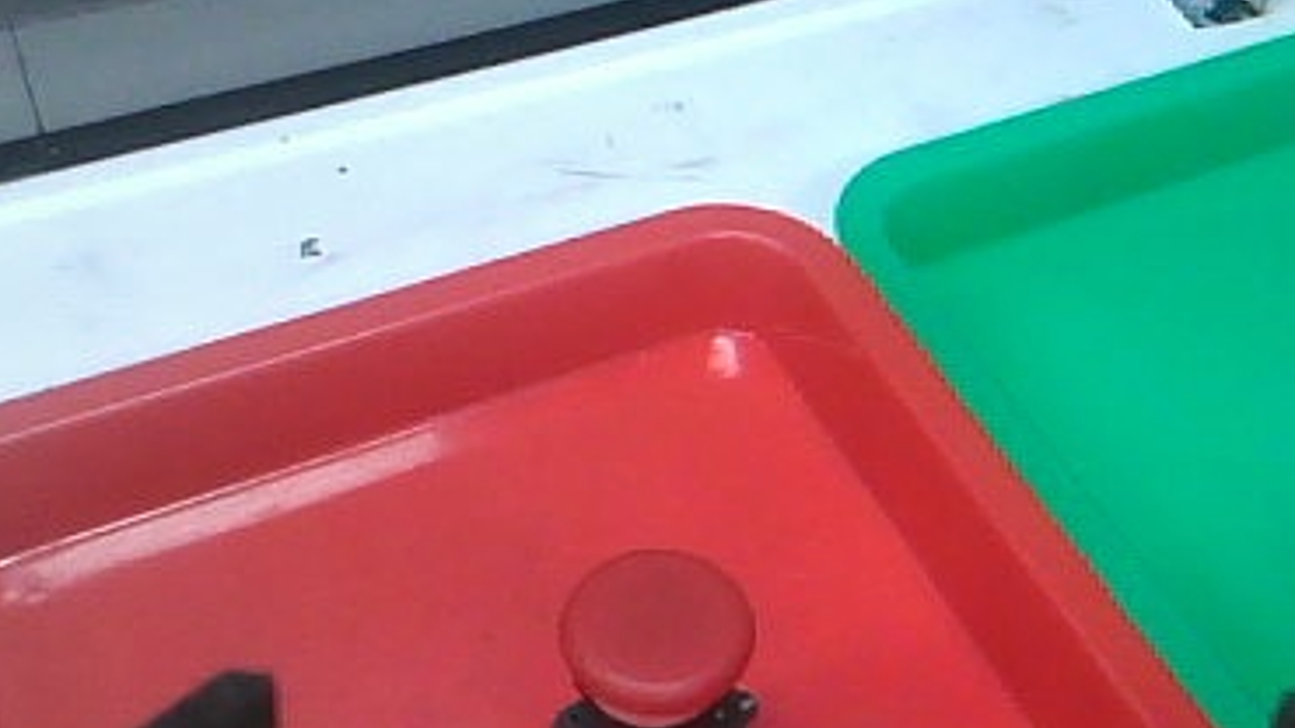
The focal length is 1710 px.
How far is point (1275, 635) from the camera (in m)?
0.441
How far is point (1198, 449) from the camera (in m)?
0.482
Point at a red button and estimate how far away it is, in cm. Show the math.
Pixel: (652, 631)
Opposite edges: (561, 638), (754, 638)
Apparent size = 754 - 561 = 193 px
Real size ≈ 3.7 cm
Distance = focal length × real size / apparent size = 1710 × 3.7 / 193 = 32.8 cm
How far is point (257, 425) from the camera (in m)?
0.436
